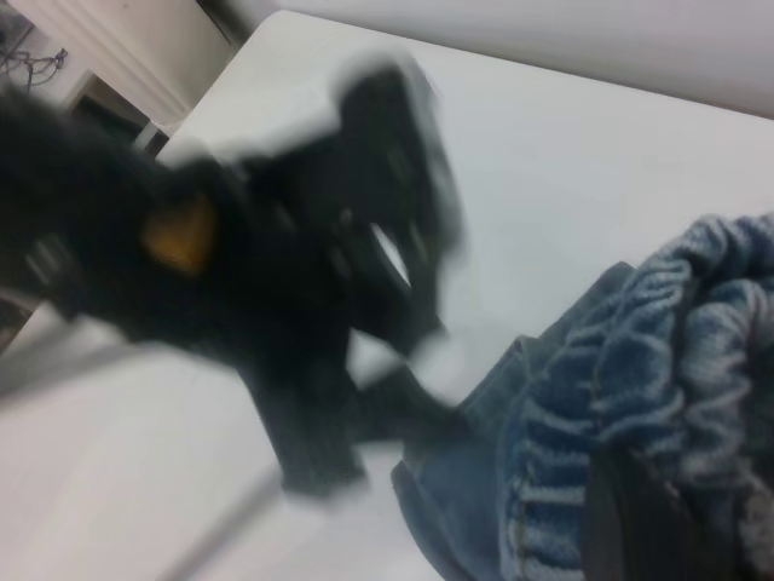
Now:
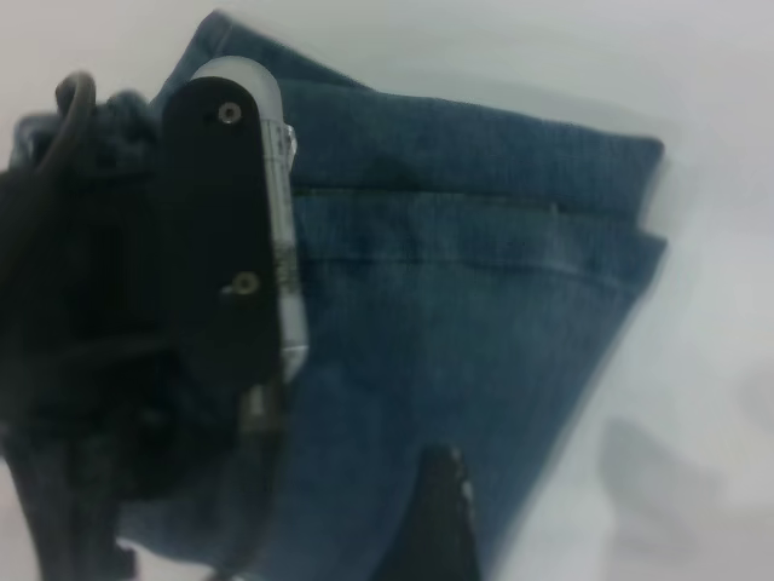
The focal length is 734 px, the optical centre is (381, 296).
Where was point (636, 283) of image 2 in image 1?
out of view
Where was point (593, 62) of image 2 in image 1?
out of view
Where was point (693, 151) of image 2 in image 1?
out of view
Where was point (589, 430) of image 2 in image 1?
out of view
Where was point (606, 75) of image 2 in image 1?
out of view
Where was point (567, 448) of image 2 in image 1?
out of view
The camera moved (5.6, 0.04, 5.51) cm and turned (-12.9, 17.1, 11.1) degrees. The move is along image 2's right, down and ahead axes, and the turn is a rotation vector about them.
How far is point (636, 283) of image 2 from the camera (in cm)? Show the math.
In image 1: out of view, so can't triangulate
Depth: about 25.8 cm
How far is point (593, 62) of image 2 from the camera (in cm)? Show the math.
In image 1: out of view, so can't triangulate
Depth: about 28.7 cm
